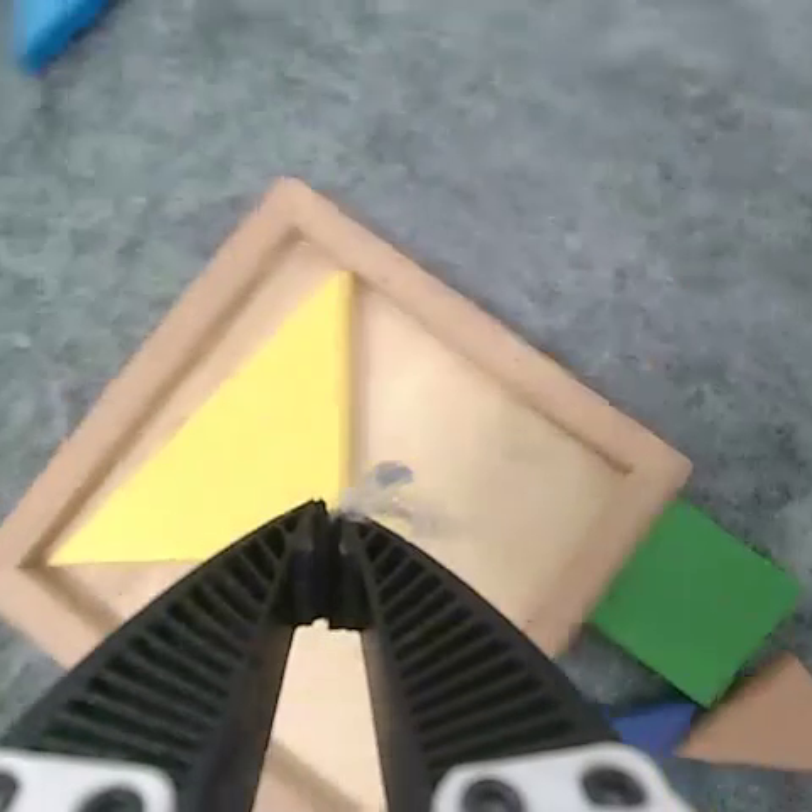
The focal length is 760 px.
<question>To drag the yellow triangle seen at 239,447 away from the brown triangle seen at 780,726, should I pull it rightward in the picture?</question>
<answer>no</answer>
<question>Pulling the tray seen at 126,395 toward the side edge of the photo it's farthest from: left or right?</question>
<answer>right</answer>
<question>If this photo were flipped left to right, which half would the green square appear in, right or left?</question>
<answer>left</answer>
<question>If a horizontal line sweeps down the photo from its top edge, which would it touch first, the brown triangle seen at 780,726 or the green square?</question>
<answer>the green square</answer>
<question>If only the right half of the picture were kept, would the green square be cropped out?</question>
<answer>no</answer>
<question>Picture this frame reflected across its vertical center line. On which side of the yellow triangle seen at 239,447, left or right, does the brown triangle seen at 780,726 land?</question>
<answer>left</answer>
